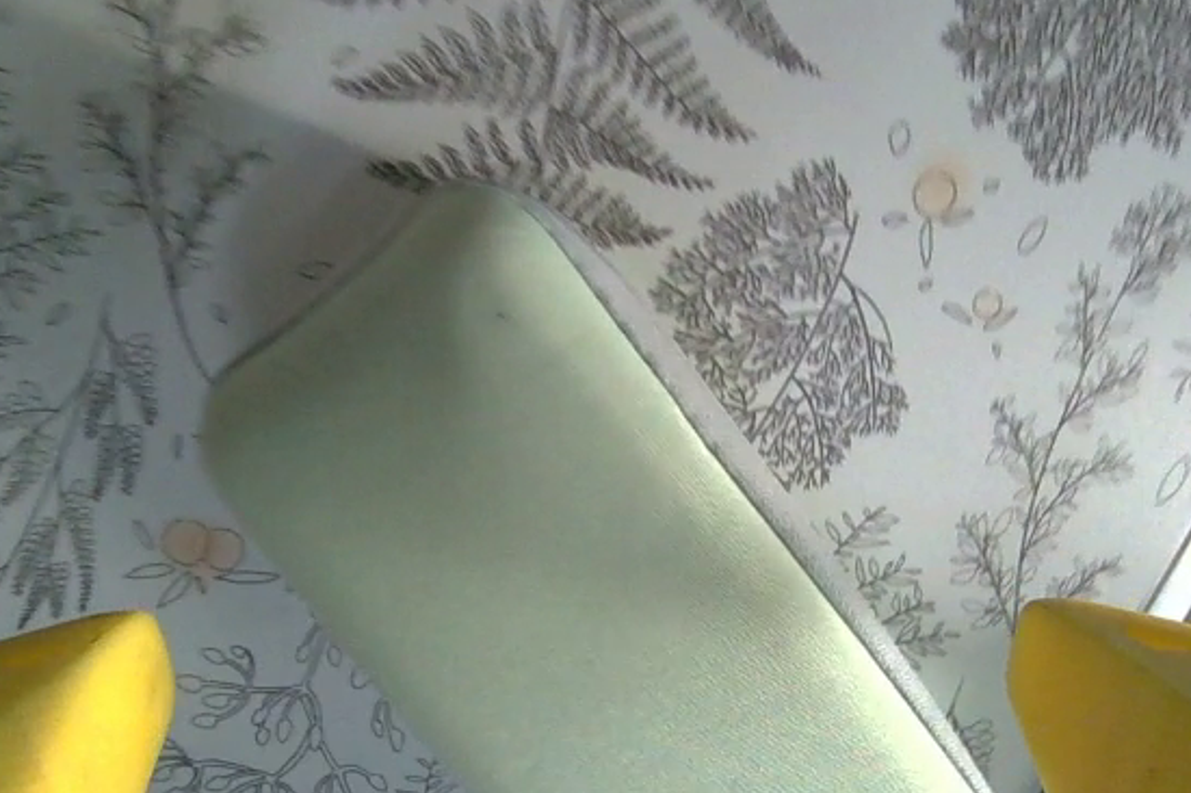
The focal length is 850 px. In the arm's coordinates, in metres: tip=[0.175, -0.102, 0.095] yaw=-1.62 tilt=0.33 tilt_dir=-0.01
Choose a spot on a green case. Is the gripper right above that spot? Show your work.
Green case: pixel (574, 607)
Where the gripper would land: (590, 527)
Gap right in the picture ≈ -0.002 m
Gap up in the picture ≈ -0.013 m
Picture right, in the arm's axes = (cos(yaw), sin(yaw)) = (cos(-1.62), sin(-1.62)) = (-0.049, -0.999)
Picture up, in the arm's axes = (-sin(yaw), cos(yaw)) = (0.999, -0.049)
Move = gap right × picture right + gap up × picture up = -0.002 × (-0.049, -0.999) + (-0.013) × (0.999, -0.049) = (-0.013, 0.003) m
Target = tip + move = (0.175, -0.102) + (-0.013, 0.003) = (0.162, -0.099) m
Length of the move = √((-0.013)² + 0.003²) = 0.013 m
Lined up (within 0.02 m)? 0.013 < 0.02, so yes
